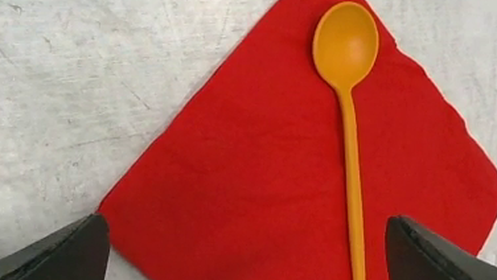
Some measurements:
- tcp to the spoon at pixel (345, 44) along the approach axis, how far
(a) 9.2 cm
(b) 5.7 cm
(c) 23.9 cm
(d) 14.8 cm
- d
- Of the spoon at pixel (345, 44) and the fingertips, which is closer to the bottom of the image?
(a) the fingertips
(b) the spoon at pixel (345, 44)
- a
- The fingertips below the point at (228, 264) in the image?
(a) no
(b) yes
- a
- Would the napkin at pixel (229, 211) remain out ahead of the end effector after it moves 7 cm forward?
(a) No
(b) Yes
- a
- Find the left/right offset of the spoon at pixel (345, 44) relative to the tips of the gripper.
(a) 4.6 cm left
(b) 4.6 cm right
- b
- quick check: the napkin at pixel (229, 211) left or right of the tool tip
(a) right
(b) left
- b
